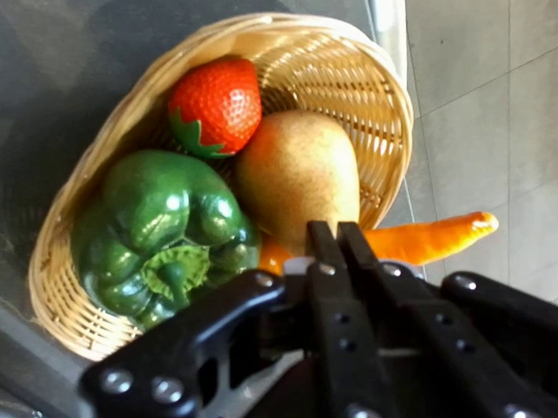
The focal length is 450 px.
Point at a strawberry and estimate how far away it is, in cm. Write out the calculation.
Location: (224, 102)
Opposite edges: (206, 63), (223, 156)
Apparent span = √((223 - 206)² + (156 - 63)²) = 95 px
Real span ≈ 4.1 cm
Distance = focal length · real span / apparent span = 450 · 4.1 / 95 = 19.4 cm
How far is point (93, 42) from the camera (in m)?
0.212
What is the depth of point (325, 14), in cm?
23.4
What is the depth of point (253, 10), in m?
0.222
